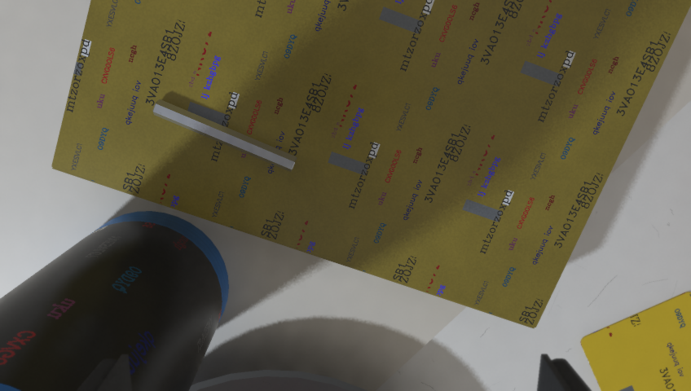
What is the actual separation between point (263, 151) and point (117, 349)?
0.258 ft

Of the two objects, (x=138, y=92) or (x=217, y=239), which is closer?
(x=138, y=92)

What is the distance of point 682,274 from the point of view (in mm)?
248

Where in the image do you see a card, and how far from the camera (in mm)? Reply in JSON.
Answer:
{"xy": [644, 349], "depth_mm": 256}

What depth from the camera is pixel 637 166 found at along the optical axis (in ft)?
0.77

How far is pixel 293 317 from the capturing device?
24.7cm

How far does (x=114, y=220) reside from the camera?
22.8 centimetres

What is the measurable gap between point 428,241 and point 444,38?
0.07 meters

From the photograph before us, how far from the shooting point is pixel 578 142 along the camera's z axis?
0.20 m

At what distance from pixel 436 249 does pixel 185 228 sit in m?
0.10

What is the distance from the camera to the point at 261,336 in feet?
0.82

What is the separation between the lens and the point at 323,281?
0.798 feet

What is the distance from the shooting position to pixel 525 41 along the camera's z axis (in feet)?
0.62

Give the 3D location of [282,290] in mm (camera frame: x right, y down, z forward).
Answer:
(-27, 41, 244)

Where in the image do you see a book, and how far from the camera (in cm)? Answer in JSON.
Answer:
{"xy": [376, 126], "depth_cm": 19.5}

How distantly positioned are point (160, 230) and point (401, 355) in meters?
0.12

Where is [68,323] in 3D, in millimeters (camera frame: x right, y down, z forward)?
(-70, 32, 141)

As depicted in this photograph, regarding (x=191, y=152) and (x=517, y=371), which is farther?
(x=517, y=371)

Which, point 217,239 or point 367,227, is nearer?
point 367,227
